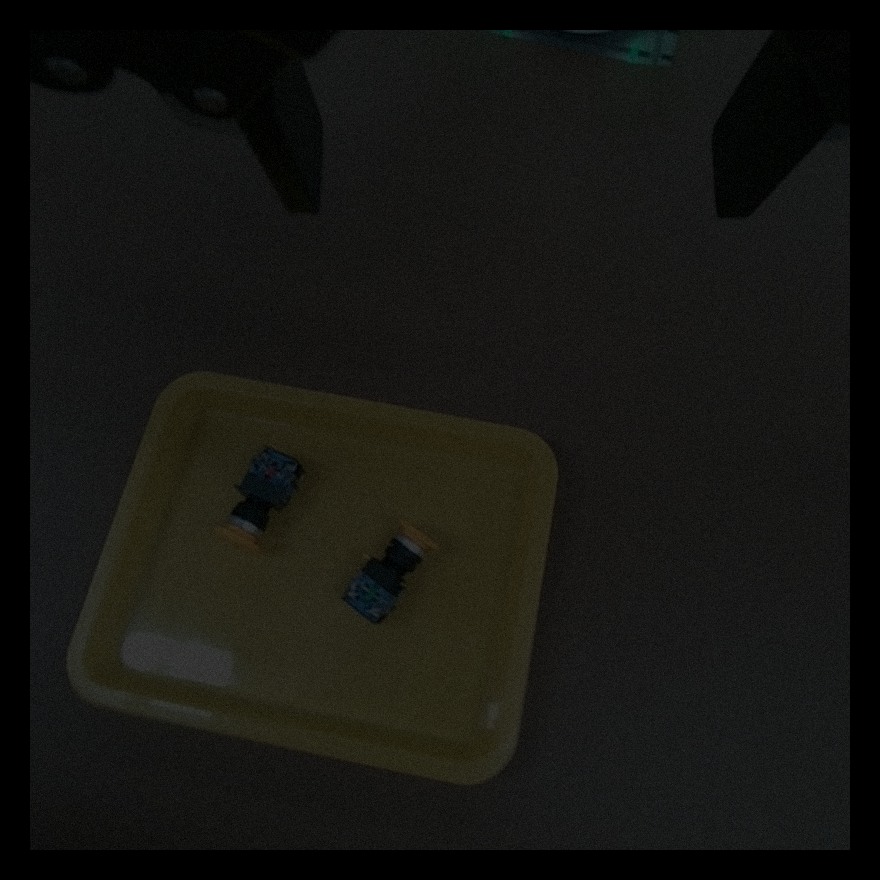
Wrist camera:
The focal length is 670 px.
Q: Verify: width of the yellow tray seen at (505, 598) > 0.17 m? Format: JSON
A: {"value": true}
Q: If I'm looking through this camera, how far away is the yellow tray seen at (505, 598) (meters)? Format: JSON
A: {"value_m": 0.524}
